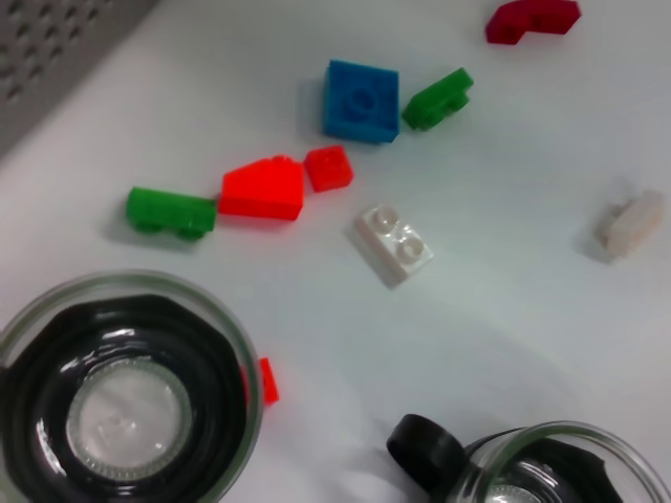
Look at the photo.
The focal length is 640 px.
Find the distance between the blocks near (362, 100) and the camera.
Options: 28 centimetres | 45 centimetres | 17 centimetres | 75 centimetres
28 centimetres

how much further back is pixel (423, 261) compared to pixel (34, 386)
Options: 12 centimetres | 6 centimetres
6 centimetres

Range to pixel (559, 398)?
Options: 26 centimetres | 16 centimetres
26 centimetres

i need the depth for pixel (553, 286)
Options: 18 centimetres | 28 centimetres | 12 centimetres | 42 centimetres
28 centimetres

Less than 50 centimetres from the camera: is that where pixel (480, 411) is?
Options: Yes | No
Yes

